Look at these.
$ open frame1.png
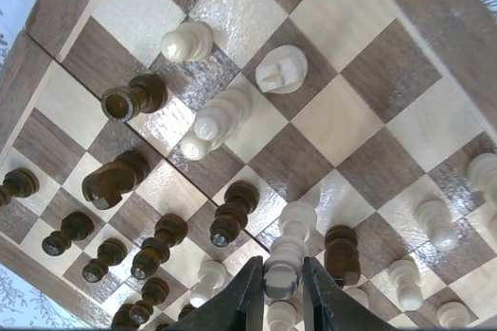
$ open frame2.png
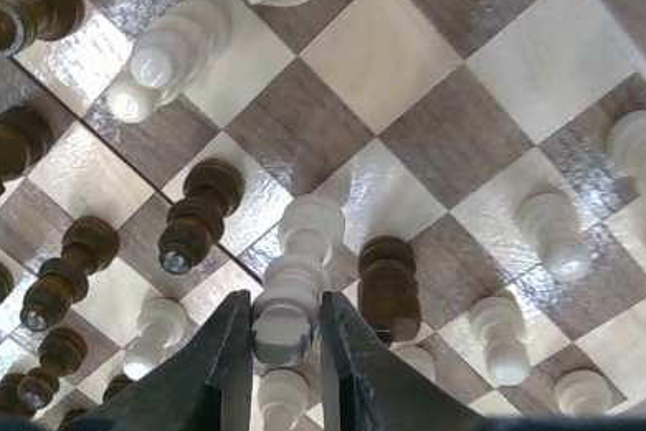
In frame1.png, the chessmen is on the left.
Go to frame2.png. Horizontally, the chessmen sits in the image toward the left.
